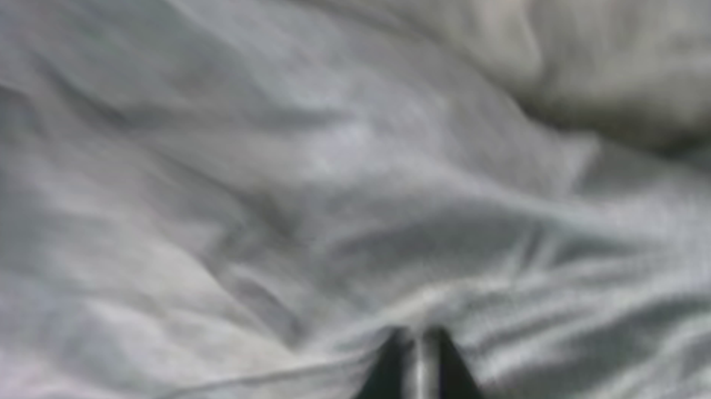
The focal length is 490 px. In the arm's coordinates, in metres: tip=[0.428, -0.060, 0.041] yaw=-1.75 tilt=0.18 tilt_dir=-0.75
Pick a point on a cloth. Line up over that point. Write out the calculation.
Cloth: pixel (326, 122)
Going straight down, the gripper lands at: (410, 285)
Error right in the image ~ -0.018 m
Error up in the image ~ 0.038 m
Image right, in the arm's axes = (cos(yaw), sin(yaw)) = (cos(-1.75), sin(-1.75)) = (-0.178, -0.984)
Image up, in the arm's axes = (-sin(yaw), cos(yaw)) = (0.984, -0.178)
Move = error right * image right + error up * image up = -0.018 * (-0.178, -0.984) + 0.038 * (0.984, -0.178) = (0.041, 0.011) m
Target = tip + move = (0.428, -0.060) + (0.041, 0.011) = (0.469, -0.049) m
Distance to move = sqrt(0.041**2 + 0.011**2) = 0.042 m
Lined up to begin with (within 0.02 m)? 0.042 >= 0.02, so no
